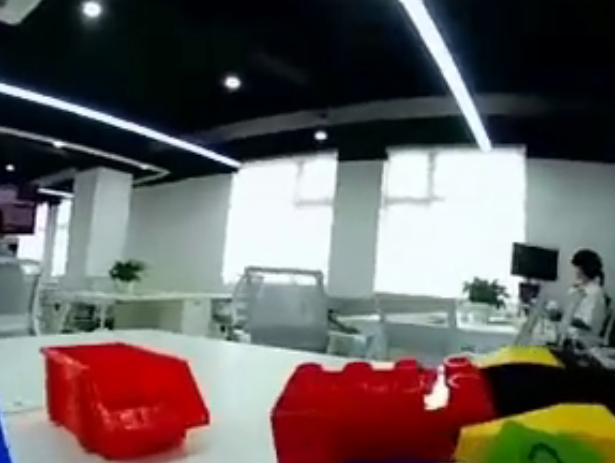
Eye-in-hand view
Measure the straight-line distance from the spot at pixel [106, 13] to the spot at pixel [553, 112].
[A] 3.8 m
[B] 7.9 m
Answer: [A] 3.8 m
how far away is the spot at pixel [553, 112] from the camera in this shot
[A] 3.6 m
[B] 7.3 m
[C] 14.7 m
[D] 29.9 m
Answer: [A] 3.6 m
How far do you reckon the spot at pixel [367, 324] is from the spot at pixel [16, 419]?
[A] 3.0 m
[B] 0.9 m
[C] 1.3 m
[D] 2.0 m
Answer: [D] 2.0 m
Work out how far the spot at pixel [106, 13] is from the camera's viewpoint.
[A] 10.2 m
[B] 5.4 m
[C] 2.9 m
[D] 1.5 m
Answer: [C] 2.9 m
